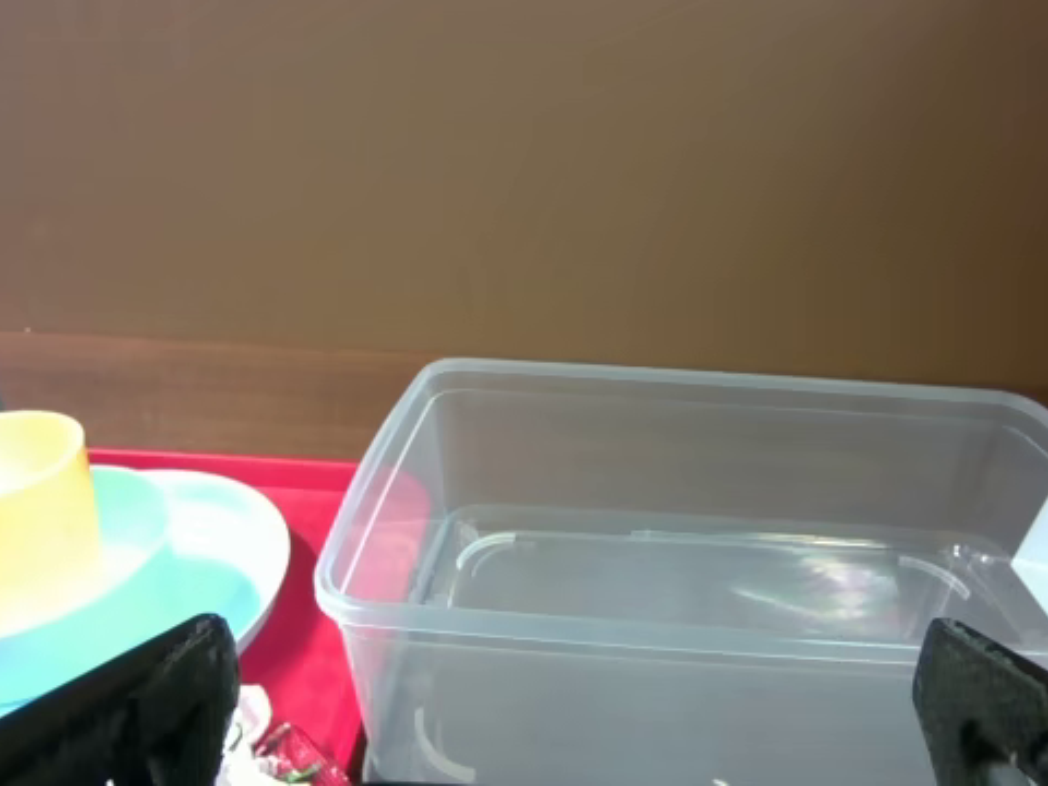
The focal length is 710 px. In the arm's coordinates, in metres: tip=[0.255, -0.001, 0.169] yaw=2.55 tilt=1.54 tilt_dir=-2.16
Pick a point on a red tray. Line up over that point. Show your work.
Red tray: pixel (293, 662)
Going straight down, the gripper lands: below the picture
Gap right in the picture ≈ -0.115 m
Gap up in the picture ≈ 0.154 m
Picture right, in the arm's axes = (cos(yaw), sin(yaw)) = (cos(2.55), sin(2.55)) = (-0.830, 0.558)
Picture up, in the arm's axes = (-sin(yaw), cos(yaw)) = (-0.558, -0.830)
Move = gap right × picture right + gap up × picture up = -0.115 × (-0.830, 0.558) + 0.154 × (-0.558, -0.830) = (0.010, -0.192) m
Goal = tip + move = (0.255, -0.001) + (0.010, -0.192) = (0.265, -0.193) m
Length of the move = √(0.010² + (-0.192)²) = 0.192 m
Lined up to begin with (within 0.02 m)? 0.192 ≥ 0.02, so no
